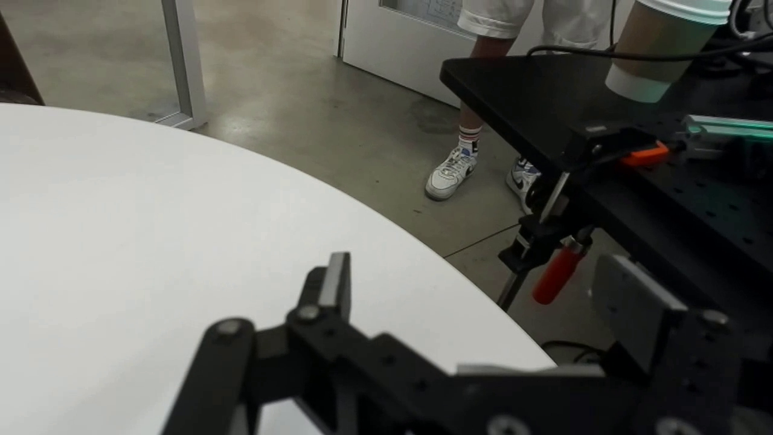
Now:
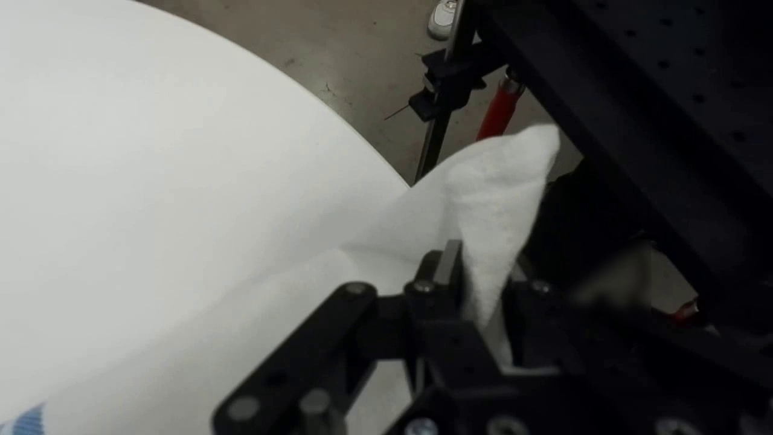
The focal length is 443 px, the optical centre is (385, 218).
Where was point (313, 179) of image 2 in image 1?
[438, 320]
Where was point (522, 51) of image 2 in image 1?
[621, 220]
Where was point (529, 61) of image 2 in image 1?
[630, 229]
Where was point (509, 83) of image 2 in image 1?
[575, 245]
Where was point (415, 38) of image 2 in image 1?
[416, 197]
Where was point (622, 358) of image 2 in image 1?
on the gripper
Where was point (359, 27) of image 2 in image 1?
[364, 184]
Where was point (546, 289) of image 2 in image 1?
on the gripper
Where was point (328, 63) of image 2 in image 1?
hidden
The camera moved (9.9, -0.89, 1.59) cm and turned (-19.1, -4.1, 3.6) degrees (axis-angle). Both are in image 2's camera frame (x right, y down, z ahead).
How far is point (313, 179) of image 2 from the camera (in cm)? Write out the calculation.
In image 1: (438, 320)
Lens distortion: small
Corrected for the turn = (438, 320) rotated by (19.1, 4.1, -3.6) degrees = (471, 166)
Disparity in x = 471 - 313 = 158 px
Pixels from centre = 471 - 385 = 86 px
Depth = (focal length * move right - pixels from centre * move ahead) / disparity = (443 * 9.9 - 86 * 1.59) / 158 = (4385.7 - 136.74) / 158 = 4248.96 / 158 = 26.9 cm
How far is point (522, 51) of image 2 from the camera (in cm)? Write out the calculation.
In image 1: (621, 220)
Lens distortion: small
Corrected for the turn = (621, 220) rotated by (19.1, 4.1, -3.6) degrees = (675, 45)
Disparity in x = 675 - 522 = 153 px
Pixels from centre = 675 - 385 = 290 px
Depth = (focal length * move right - pixels from centre * move ahead) / disparity = (443 * 9.9 - 290 * 1.59) / 153 = (4385.7 - 461.1) / 153 = 3924.6 / 153 = 25.7 cm
